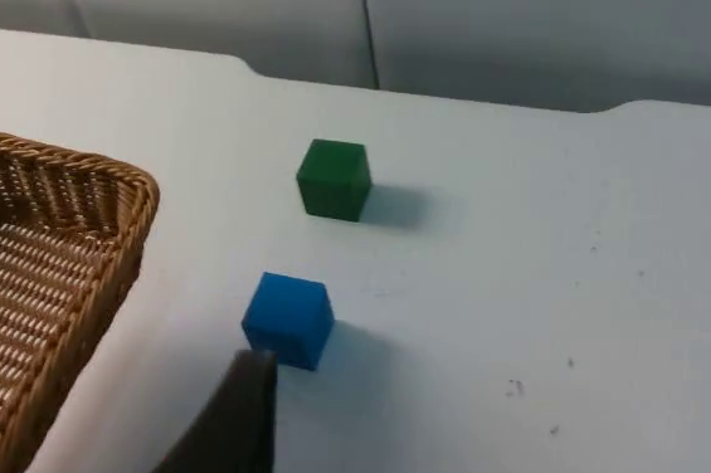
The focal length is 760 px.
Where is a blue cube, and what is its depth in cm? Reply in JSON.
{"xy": [290, 317], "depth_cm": 55.7}
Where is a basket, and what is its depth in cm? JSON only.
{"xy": [8, 279], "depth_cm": 57.9}
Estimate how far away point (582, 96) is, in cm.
79.5
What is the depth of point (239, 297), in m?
0.640
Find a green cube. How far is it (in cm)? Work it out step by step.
Location: (334, 180)
Edge pixels: (328, 216), (340, 141)
Size in the image = √((340 - 328)² + (216 - 141)²) = 76 px
True size ≈ 6.8 cm
Depth = focal length · true size / size in the image = 760 · 6.8 / 76 = 68.0 cm
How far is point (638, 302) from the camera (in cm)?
57.4
